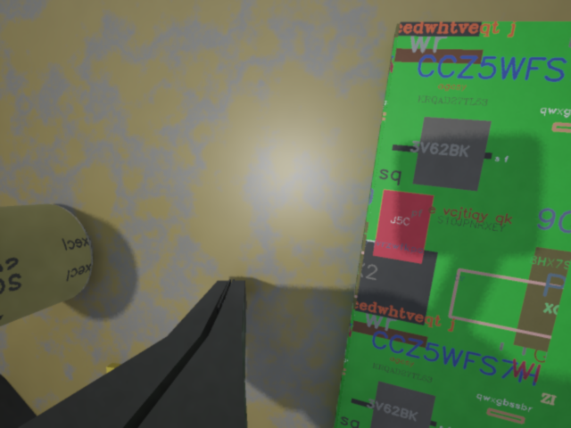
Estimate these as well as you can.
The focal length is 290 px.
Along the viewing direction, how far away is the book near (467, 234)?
103 mm
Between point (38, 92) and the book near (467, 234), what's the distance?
213 mm
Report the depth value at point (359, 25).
113 mm
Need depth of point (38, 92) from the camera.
154 mm
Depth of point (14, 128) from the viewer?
160 mm
